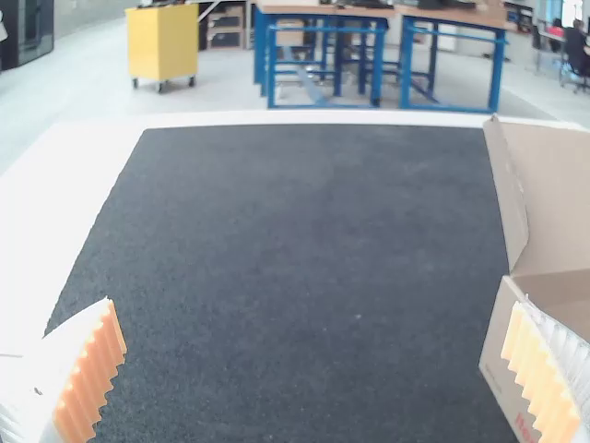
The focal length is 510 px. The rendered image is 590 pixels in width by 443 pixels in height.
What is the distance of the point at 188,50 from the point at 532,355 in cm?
337.4

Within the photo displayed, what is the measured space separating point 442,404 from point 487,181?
41.7 cm

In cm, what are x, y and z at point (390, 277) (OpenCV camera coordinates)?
(6.7, 4.3, 46.5)

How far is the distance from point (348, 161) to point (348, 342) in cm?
36.6

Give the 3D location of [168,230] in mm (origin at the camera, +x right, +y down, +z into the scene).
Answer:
(-158, -1, 518)

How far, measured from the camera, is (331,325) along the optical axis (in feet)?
1.325

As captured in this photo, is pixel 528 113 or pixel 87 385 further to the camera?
pixel 528 113

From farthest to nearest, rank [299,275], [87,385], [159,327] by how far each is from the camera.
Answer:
[299,275] > [159,327] > [87,385]

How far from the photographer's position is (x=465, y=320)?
1.356ft

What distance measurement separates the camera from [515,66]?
4455mm

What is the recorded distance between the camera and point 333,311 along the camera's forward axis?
1.374 ft

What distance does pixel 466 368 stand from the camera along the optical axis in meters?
0.364

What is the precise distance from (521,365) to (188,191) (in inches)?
20.93

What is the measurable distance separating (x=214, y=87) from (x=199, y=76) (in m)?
0.367

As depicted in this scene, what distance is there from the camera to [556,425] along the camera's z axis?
90mm

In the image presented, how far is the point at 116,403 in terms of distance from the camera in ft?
1.028

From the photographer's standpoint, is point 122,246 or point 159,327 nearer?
point 159,327

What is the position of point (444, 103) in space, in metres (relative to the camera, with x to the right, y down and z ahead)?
(0.724, -0.725, 2.758)

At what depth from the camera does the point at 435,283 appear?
0.459 meters

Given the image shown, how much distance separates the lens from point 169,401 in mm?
321

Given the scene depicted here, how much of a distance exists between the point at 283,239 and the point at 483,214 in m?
0.246

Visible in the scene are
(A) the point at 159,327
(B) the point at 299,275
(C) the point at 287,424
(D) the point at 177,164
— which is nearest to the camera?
(C) the point at 287,424
